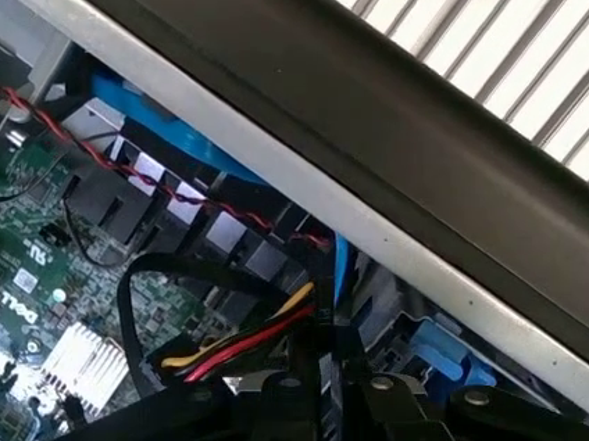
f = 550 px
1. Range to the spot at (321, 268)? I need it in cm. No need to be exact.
22
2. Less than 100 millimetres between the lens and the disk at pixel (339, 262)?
no
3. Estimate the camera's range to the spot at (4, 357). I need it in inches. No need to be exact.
14
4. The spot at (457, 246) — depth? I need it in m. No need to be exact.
0.15
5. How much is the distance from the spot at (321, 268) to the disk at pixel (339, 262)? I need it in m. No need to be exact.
0.01
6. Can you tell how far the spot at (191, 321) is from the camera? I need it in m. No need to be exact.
0.32
